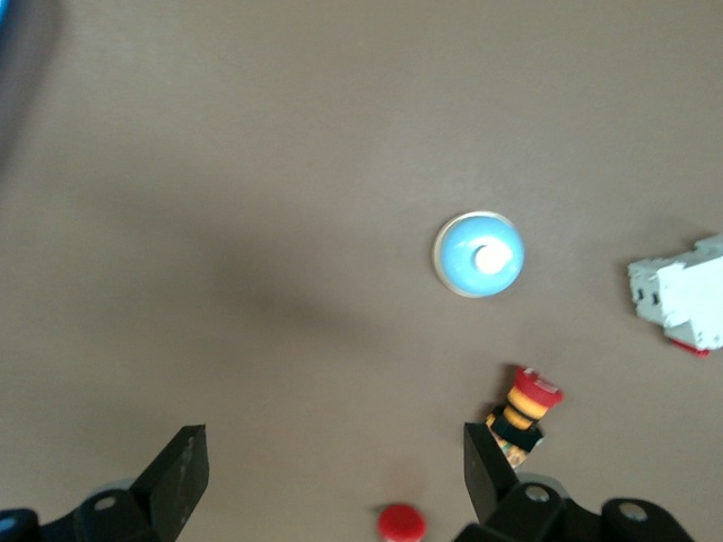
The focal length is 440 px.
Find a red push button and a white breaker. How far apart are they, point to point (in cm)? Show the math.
Red push button: pixel (401, 522), depth ~ 34.2 cm
White breaker: pixel (680, 296), depth ~ 29.9 cm
Gap in the image plane ~ 26.1 cm
Depth gap = 34.2 - 29.9 = 4.3 cm
Distance = sqrt(gap in the image plane**2 + depth gap**2) = sqrt(26.1**2 + 4.3**2) = 26.5 cm
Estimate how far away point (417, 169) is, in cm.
32.3
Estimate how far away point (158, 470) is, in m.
0.119
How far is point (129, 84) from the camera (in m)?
0.317
